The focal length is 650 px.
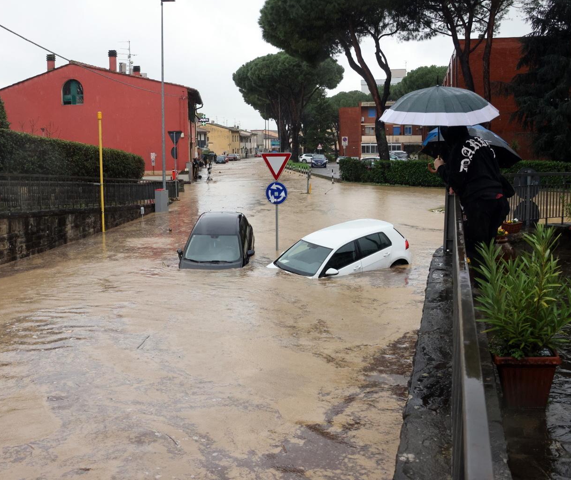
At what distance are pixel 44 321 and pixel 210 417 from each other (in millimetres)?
4715

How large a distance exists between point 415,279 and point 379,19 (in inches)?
1153

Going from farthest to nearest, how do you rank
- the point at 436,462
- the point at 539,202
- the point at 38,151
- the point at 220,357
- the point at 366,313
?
the point at 38,151 > the point at 539,202 > the point at 366,313 > the point at 220,357 > the point at 436,462

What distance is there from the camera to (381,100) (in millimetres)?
41972

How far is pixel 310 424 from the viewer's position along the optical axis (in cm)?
559

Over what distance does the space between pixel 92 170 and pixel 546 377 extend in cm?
2339

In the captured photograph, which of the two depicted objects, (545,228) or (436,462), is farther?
(545,228)

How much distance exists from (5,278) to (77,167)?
10.9 metres

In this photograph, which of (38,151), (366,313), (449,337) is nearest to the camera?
(449,337)

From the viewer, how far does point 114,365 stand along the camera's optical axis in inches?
283

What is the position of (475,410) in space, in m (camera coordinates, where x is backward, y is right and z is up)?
(-2.00, 0.58, -0.52)

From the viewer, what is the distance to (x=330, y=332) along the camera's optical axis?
906 centimetres

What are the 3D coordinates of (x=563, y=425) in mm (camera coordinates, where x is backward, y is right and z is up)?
(-4189, 1786, -1191)

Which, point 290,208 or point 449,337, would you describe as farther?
point 290,208

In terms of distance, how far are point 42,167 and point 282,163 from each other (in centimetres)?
880

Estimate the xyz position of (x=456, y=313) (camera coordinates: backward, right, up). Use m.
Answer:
(-3.75, 0.98, -0.42)

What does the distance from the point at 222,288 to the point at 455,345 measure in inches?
346

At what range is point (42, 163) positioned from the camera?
67.6ft

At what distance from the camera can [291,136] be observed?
75204mm

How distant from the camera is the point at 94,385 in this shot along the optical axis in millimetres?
6557

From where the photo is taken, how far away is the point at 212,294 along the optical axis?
11408mm

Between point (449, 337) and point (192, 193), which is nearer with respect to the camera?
point (449, 337)

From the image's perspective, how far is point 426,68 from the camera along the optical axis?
3106 inches
